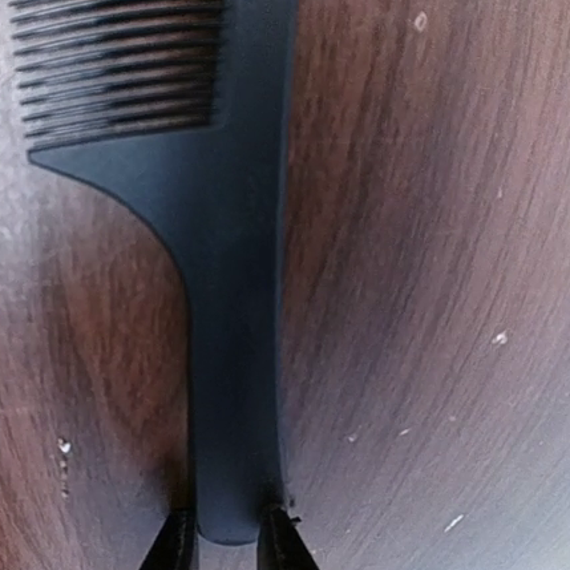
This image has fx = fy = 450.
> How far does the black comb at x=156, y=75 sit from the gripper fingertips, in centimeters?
9.1
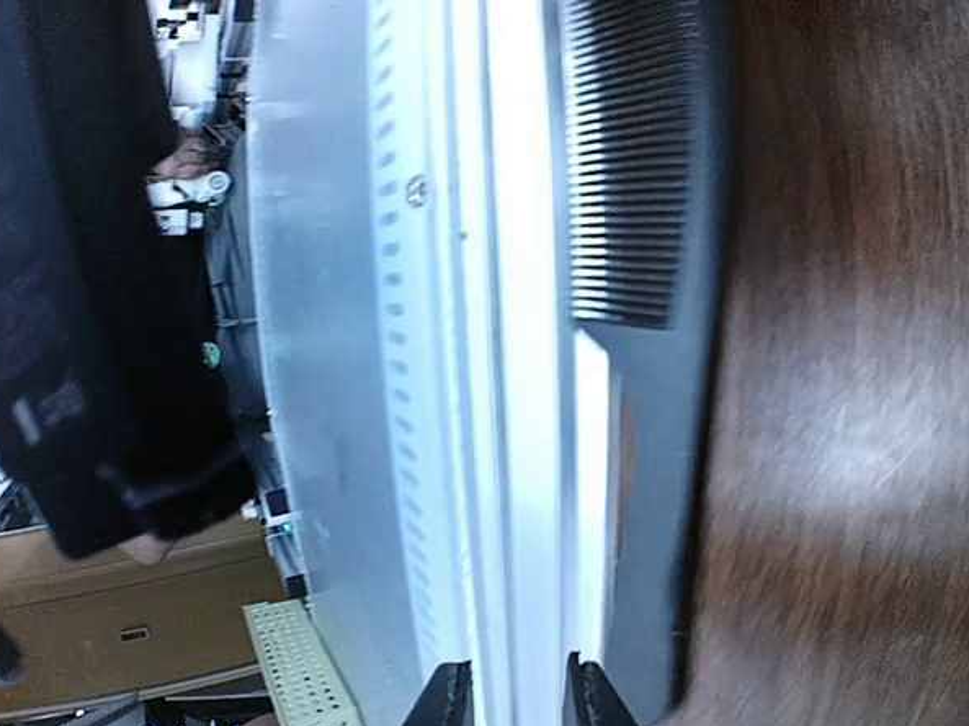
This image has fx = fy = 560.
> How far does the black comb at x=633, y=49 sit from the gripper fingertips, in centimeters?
12.0
